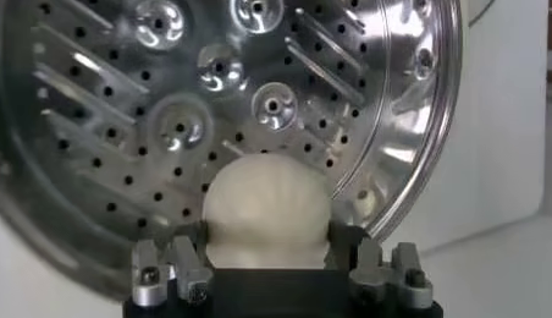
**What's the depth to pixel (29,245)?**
7.6 inches

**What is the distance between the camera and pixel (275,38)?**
11.7 inches

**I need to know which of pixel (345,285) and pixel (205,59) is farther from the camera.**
Pixel (205,59)

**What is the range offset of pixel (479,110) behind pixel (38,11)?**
14.4 inches

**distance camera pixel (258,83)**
11.9 inches

